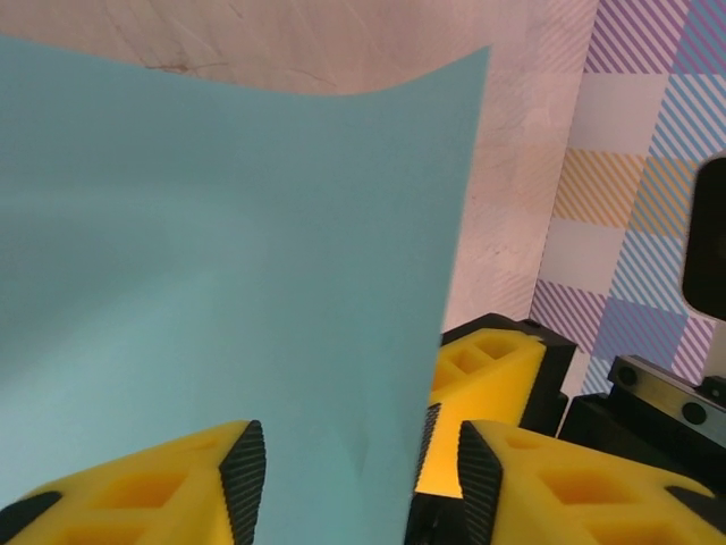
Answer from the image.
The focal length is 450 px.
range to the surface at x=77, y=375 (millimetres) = 110
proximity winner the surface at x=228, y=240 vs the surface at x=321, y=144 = surface at x=228, y=240
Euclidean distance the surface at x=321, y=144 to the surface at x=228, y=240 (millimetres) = 51
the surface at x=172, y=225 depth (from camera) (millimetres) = 121
